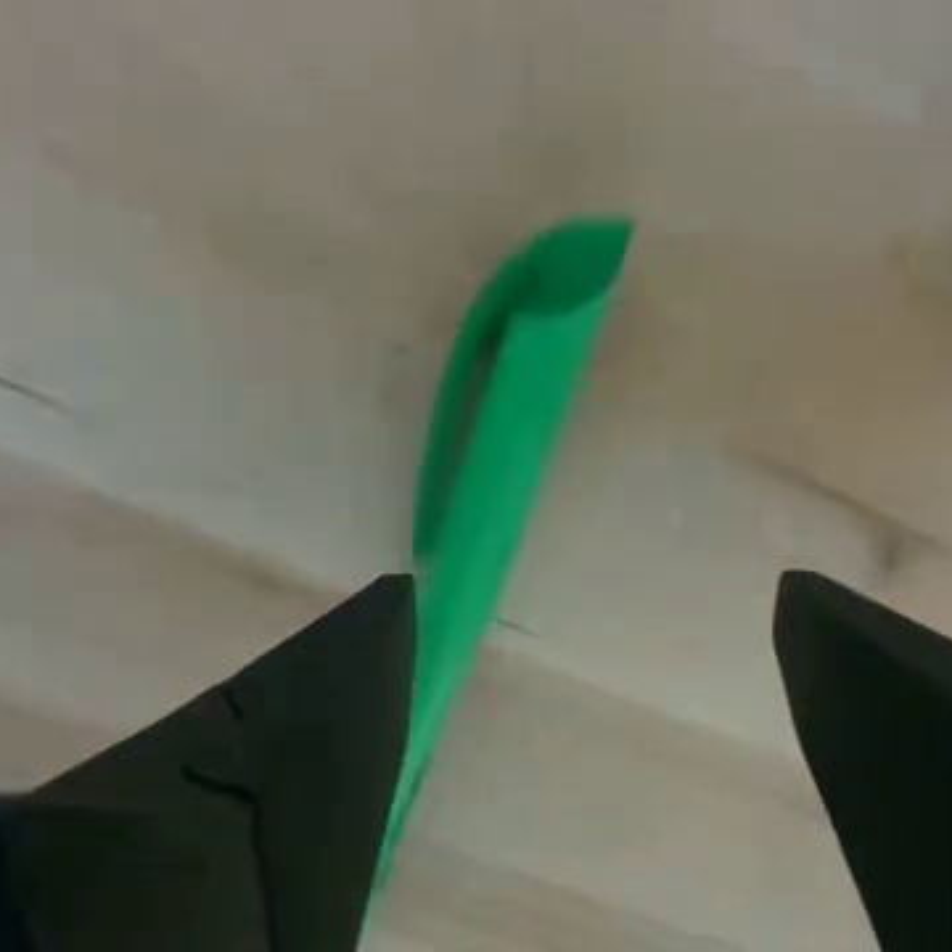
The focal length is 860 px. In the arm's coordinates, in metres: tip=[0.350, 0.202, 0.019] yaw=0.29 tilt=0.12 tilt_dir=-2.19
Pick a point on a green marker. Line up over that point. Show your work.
Green marker: at (490, 450)
Where the gripper would land: (625, 494)
Offset right in the image: about -0.022 m
Offset up in the image: about 0.012 m
Image right, in the arm's axes = (cos(yaw), sin(yaw)) = (cos(0.29), sin(0.29)) = (0.958, 0.286)
Image up, in the arm's axes = (-sin(yaw), cos(yaw)) = (-0.286, 0.958)
Move = offset right * image right + offset up * image up = -0.022 * (0.958, 0.286) + 0.012 * (-0.286, 0.958) = (-0.025, 0.005) m
New position = tip + move = (0.350, 0.202) + (-0.025, 0.005) = (0.325, 0.207) m
Length of the move = sqrt((-0.025)^2 + 0.005^2) = 0.025 m
Lined up to begin with (within 0.02 m)? 0.025 >= 0.02, so no
